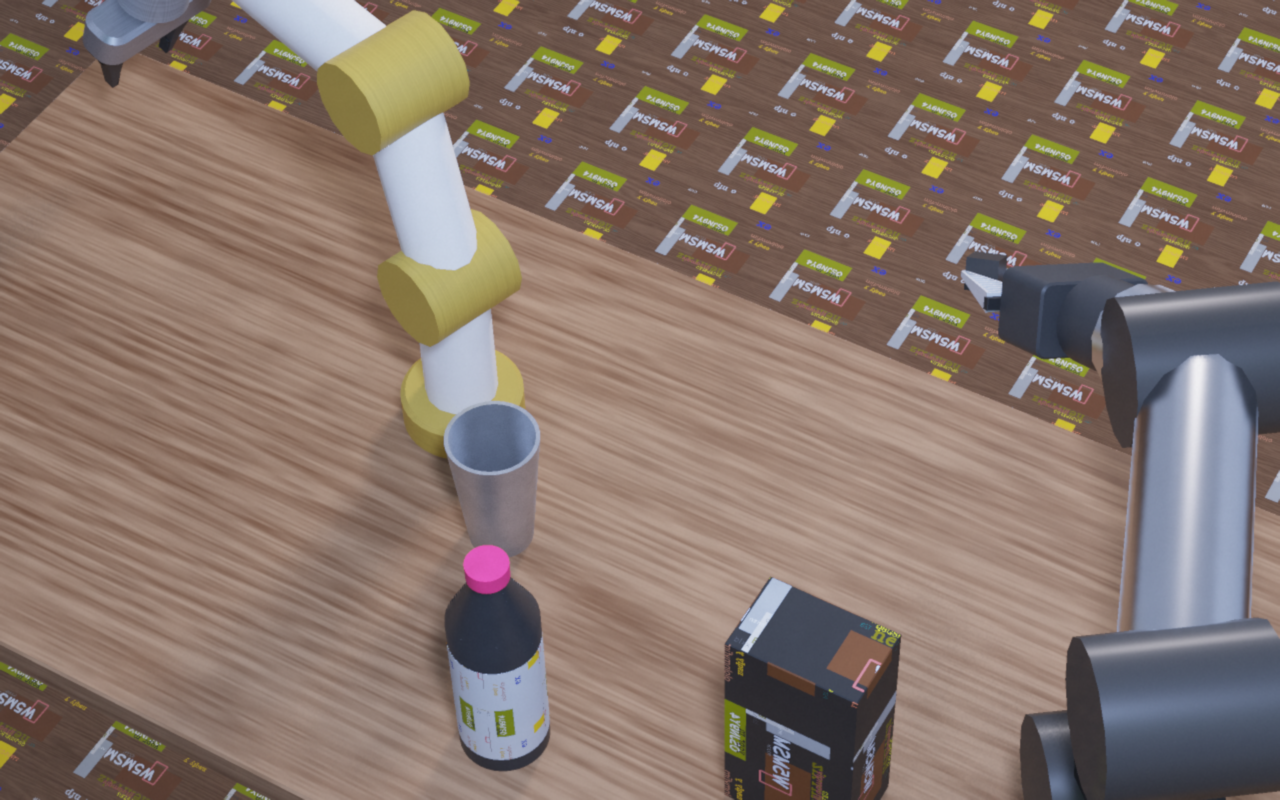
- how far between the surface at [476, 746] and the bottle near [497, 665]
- 0.3 feet
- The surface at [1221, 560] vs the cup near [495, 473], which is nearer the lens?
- That's the surface at [1221, 560].
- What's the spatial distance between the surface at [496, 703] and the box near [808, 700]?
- Around 0.7 feet.
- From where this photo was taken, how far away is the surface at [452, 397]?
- Roughly 6.8 feet.
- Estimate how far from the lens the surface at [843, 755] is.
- It's 5.8 feet away.
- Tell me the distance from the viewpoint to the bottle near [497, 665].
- Estimated at 6.0 feet.
